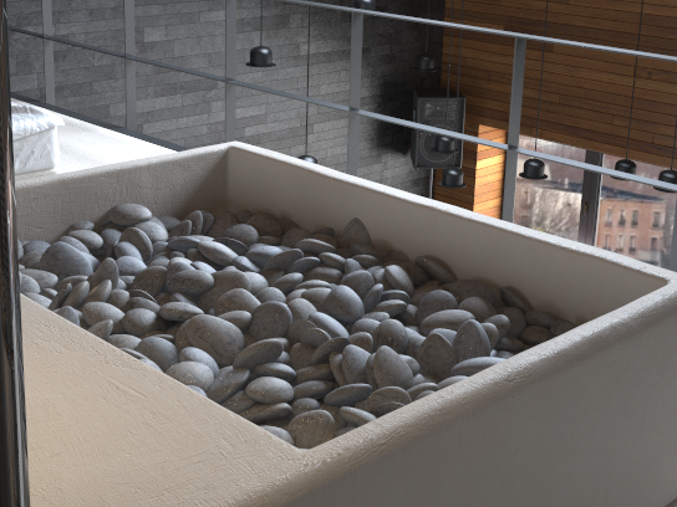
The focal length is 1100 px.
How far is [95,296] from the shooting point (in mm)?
2869

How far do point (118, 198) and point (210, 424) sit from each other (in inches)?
69.2

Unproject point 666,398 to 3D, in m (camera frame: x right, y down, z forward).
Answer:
(0.79, 0.35, 2.69)

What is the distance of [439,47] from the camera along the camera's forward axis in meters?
10.6

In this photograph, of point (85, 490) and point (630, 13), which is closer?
point (85, 490)

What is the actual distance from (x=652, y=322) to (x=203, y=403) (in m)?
1.09

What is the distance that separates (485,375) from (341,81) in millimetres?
7744

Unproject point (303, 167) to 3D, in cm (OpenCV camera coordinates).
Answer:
(-12, -29, 364)

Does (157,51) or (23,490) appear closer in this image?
(23,490)

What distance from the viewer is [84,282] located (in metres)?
2.89

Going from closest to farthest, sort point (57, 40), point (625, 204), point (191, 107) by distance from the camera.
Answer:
point (57, 40) < point (191, 107) < point (625, 204)

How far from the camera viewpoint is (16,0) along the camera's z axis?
733cm

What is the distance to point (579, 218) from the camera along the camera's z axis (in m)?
10.5

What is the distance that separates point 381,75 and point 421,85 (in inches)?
23.2

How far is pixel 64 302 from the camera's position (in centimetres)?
287

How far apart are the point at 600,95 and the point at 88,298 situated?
24.1 ft

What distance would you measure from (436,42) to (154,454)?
356 inches

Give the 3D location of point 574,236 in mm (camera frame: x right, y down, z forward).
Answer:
(2255, -164, 10573)

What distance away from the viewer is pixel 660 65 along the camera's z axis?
9.01 m

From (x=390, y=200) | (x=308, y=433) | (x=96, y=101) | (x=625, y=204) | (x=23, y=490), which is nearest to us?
(x=23, y=490)

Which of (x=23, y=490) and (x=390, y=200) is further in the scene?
(x=390, y=200)

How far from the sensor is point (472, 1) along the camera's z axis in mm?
10232

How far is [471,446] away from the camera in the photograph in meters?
2.13
